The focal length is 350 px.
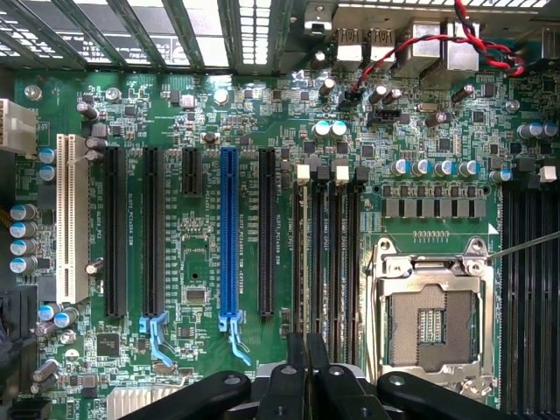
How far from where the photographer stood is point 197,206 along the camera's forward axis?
0.635 feet

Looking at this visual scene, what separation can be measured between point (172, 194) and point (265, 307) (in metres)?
0.082

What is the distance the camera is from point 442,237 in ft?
0.665

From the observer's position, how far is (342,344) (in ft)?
0.648

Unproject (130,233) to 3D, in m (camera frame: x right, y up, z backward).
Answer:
(-0.082, -0.011, -0.190)

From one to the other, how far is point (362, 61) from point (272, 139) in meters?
0.067

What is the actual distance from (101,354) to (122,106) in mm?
139

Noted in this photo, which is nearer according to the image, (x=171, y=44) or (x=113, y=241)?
(x=171, y=44)

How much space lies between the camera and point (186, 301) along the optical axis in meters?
0.193

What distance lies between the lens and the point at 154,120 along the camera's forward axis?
19.1cm

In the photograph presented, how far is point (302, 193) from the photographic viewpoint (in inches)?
7.63

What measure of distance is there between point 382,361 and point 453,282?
62mm

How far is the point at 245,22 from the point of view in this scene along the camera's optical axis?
0.141 meters

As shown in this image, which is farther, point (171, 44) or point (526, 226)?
point (526, 226)

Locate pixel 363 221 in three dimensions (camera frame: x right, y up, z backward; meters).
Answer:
(0.049, -0.005, -0.200)

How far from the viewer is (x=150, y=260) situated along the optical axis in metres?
0.189
